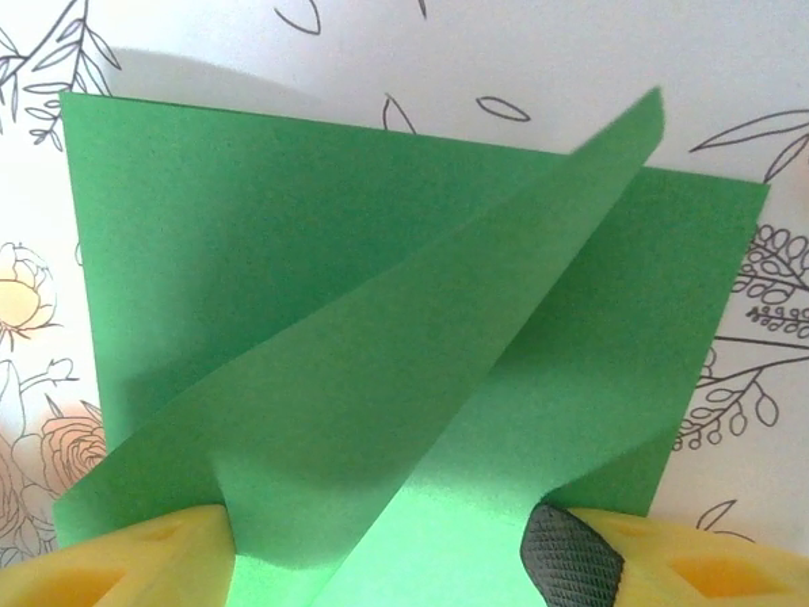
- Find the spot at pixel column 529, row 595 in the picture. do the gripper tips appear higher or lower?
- Higher.
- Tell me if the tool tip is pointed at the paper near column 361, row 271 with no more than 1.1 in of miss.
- No.
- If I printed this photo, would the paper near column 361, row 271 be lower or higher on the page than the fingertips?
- Higher.
